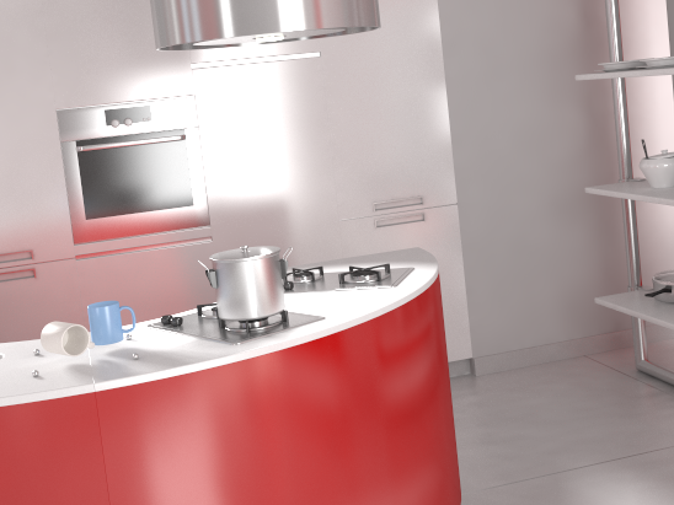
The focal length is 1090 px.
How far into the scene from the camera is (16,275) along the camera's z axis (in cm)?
483

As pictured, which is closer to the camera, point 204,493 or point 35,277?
point 204,493

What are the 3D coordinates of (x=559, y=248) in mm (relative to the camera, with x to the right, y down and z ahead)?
(1120, -18, 5456)

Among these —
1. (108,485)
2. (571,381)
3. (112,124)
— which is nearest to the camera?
(108,485)

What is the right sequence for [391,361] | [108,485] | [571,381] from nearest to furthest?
[108,485]
[391,361]
[571,381]

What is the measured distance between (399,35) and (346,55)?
28 centimetres

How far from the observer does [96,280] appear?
491 cm

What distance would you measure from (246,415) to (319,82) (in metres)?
2.62

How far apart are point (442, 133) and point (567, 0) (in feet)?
3.06

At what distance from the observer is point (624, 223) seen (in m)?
5.04

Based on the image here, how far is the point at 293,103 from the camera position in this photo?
503cm

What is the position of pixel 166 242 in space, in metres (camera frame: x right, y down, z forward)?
(-0.76, -0.05, 4.96)

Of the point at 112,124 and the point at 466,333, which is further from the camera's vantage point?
the point at 466,333

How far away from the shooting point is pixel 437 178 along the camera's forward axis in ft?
17.2

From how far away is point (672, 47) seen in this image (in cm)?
503

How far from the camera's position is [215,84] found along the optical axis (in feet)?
16.2

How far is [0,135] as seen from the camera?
15.5 ft

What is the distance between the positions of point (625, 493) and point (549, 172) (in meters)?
2.03

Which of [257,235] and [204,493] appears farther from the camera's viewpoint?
[257,235]

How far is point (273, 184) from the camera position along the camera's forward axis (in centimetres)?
505

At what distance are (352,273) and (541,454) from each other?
1.26 meters

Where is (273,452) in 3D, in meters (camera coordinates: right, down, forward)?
(-0.16, 0.50, 2.76)

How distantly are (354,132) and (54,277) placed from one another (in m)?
1.50
